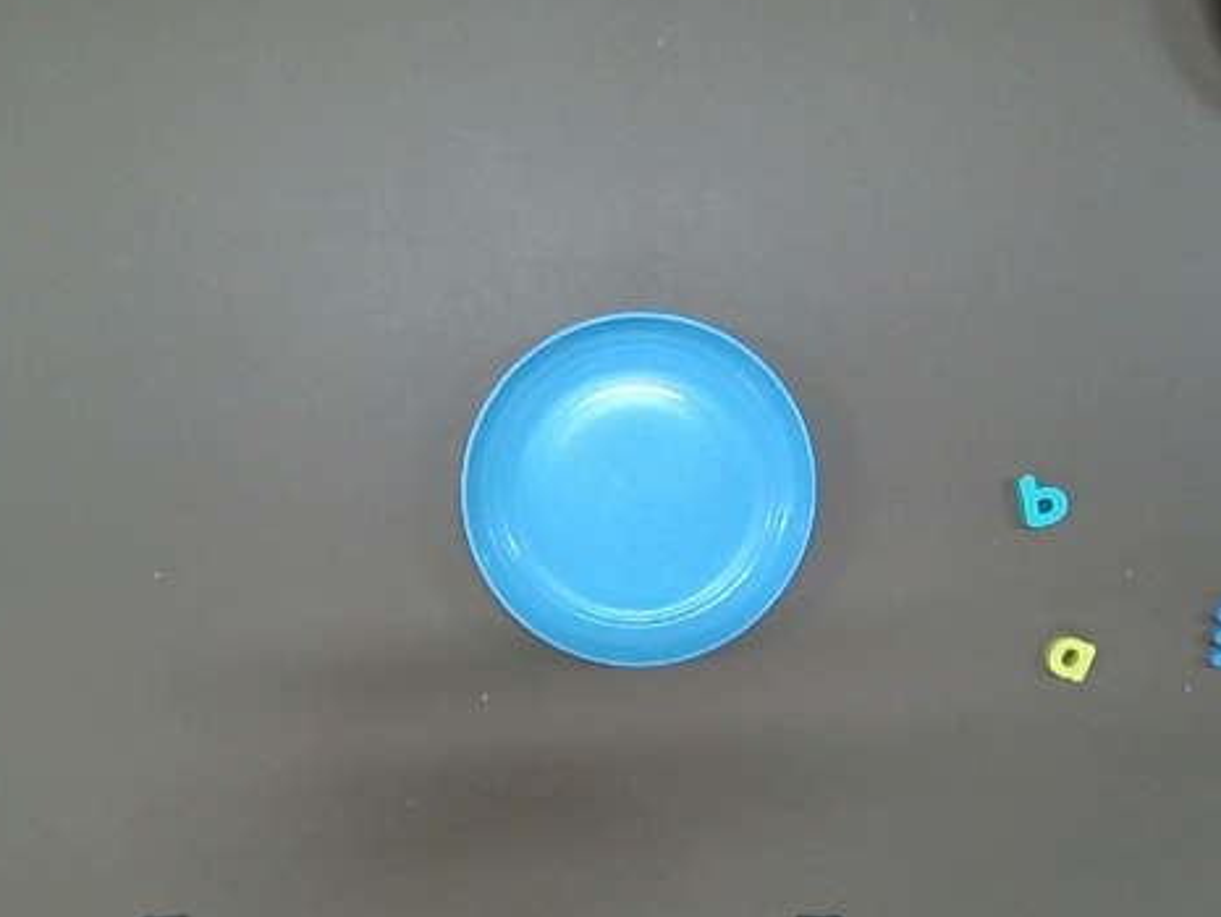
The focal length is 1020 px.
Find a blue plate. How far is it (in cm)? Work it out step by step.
Location: (638, 480)
Opposite edges: (462, 489), (813, 489)
Size in the image = 813 − 462 = 351 px
Actual size ≈ 19.5 cm
Depth = focal length × actual size / size in the image = 1020 × 19.5 / 351 = 56.7 cm
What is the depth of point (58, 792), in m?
0.614
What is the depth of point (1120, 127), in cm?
55.6
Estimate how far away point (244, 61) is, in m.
0.549
